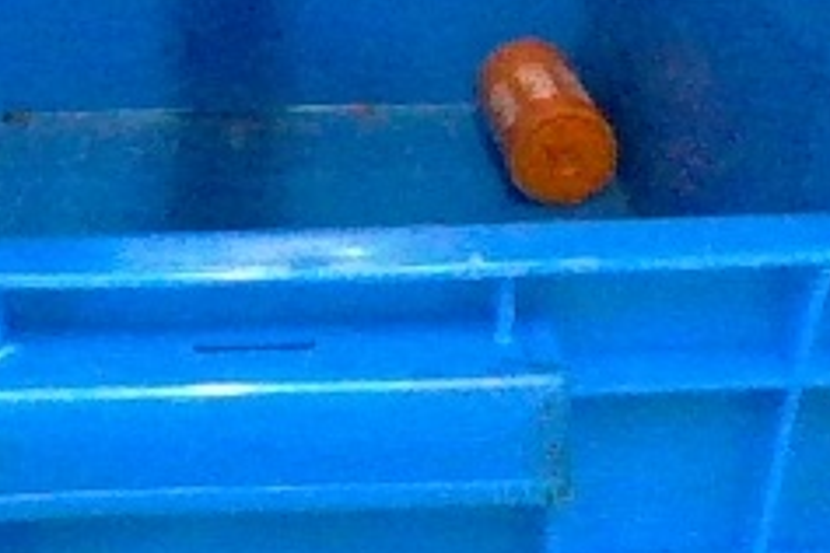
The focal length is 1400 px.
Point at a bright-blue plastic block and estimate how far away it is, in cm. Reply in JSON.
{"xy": [26, 152], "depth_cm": 62.2}
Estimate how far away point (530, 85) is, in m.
0.576
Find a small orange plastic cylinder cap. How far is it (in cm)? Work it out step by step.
Position in the image: (555, 141)
Endpoints: (499, 145), (590, 100)
Apparent size = sqrt((590 - 499)^2 + (145 - 100)^2) = 102 px
Real size: about 4.0 cm
Depth = focal length * real size / apparent size = 1400 * 4.0 / 102 = 54.9 cm
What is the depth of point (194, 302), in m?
0.222
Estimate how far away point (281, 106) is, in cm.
65.1
